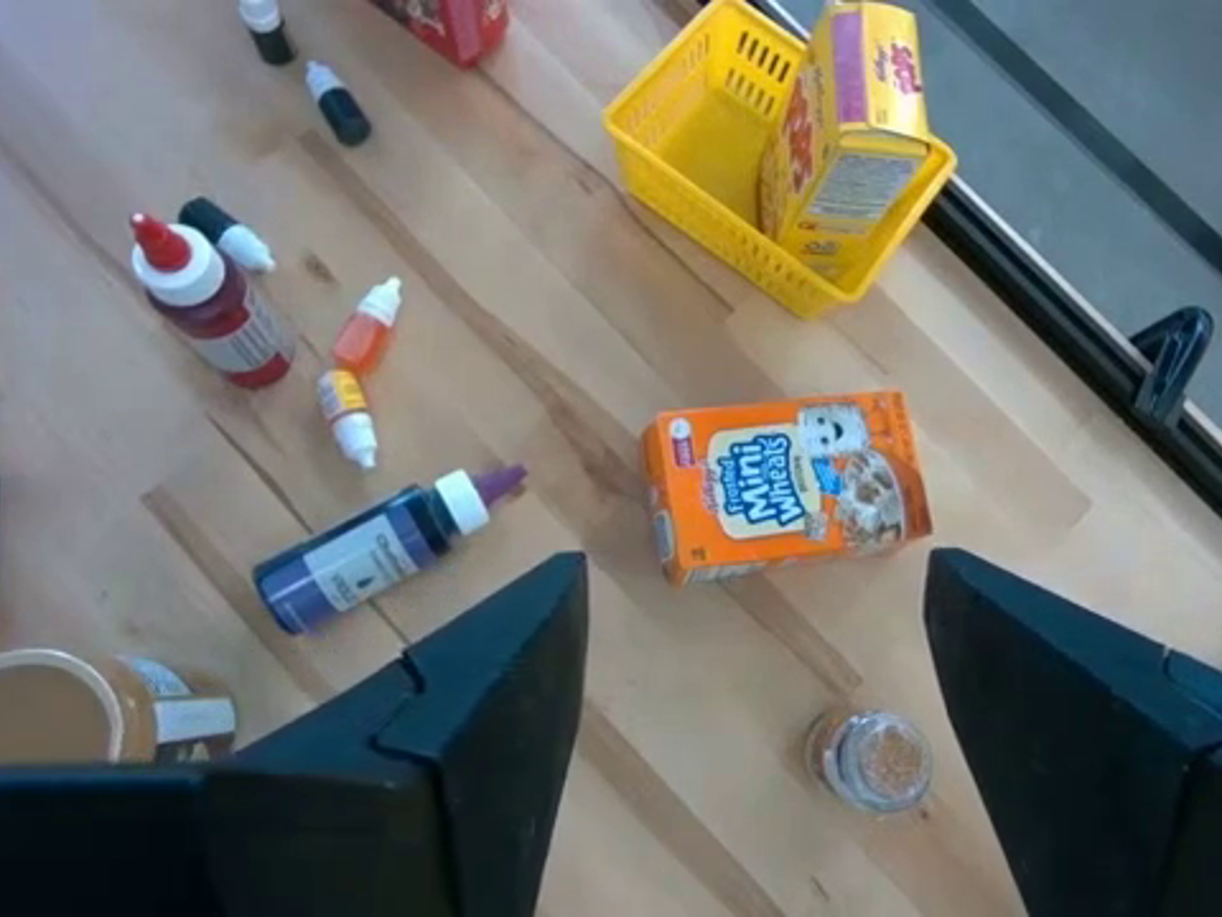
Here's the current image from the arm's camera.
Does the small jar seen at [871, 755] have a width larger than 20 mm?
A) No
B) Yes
B) Yes
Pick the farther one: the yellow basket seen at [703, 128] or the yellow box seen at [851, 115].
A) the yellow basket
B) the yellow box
A) the yellow basket
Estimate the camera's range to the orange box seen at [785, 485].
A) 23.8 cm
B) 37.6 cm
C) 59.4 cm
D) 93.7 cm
B) 37.6 cm
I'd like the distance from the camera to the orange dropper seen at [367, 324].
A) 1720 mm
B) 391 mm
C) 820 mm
B) 391 mm
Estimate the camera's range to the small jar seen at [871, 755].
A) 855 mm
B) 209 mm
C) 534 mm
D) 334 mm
D) 334 mm
